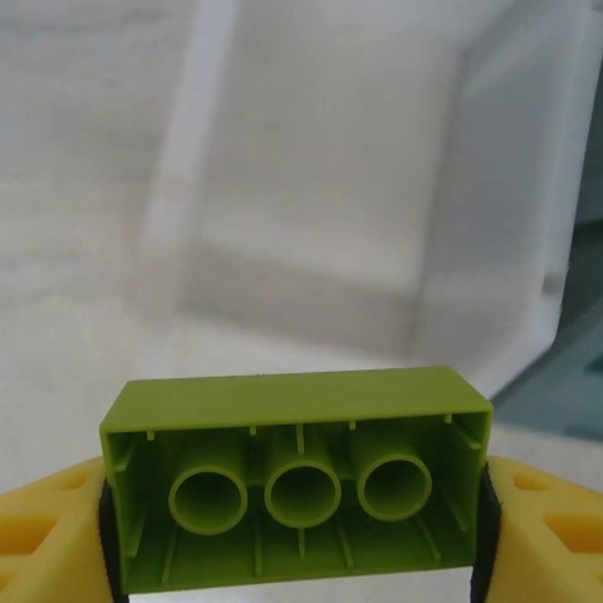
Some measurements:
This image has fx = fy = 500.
How far should the jaws open to grab the lime green lego?
A. 5.1 cm
B. 3.6 cm
B.
Along whichever side is longest, how long is the lime green lego?
A. 6.1 cm
B. 4.3 cm
A.
depth check: the lime green lego vs the white tray, which is farther
A. the lime green lego
B. the white tray
B.
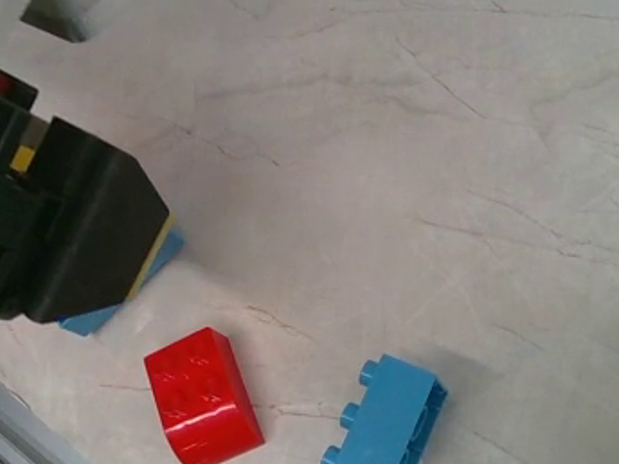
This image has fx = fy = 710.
How far should the jaws open to grab the red lego at (206, 398)?
A. 0.5 cm
B. 0.9 cm
C. 3.6 cm
D. 1.8 cm
C.
Along whichever side is longest, how long is the red lego at (206, 398)?
A. 5.0 cm
B. 10.3 cm
A.
depth check: the red lego at (206, 398) vs the blue lego at (375, 455), which is farther
A. the blue lego
B. the red lego
B.
